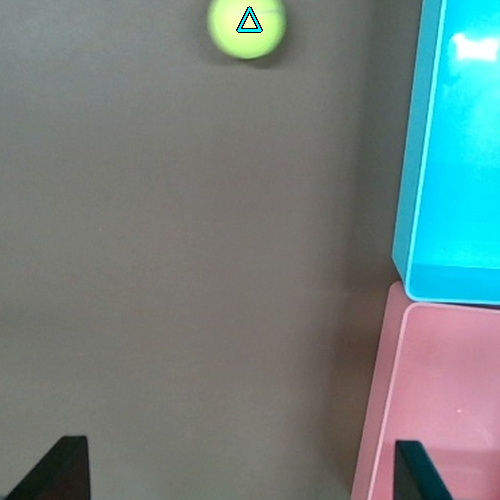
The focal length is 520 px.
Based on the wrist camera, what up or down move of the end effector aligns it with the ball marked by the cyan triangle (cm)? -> 24.5 cm up
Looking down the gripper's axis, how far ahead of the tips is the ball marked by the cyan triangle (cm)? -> about 34.4 cm
